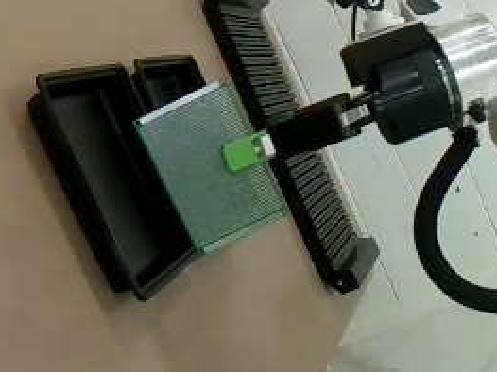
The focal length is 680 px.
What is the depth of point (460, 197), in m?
2.14
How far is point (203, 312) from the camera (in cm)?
62.7
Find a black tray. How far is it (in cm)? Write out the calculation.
Pixel: (84, 112)
Edge pixels: (70, 70), (166, 281)
Span in the image = sqrt((166 - 70)^2 + (281 - 70)^2) = 232 px
Actual span: about 19.0 cm
Depth = focal length * actual span / span in the image = 680 * 19.0 / 232 = 55.7 cm
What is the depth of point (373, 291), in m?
2.24
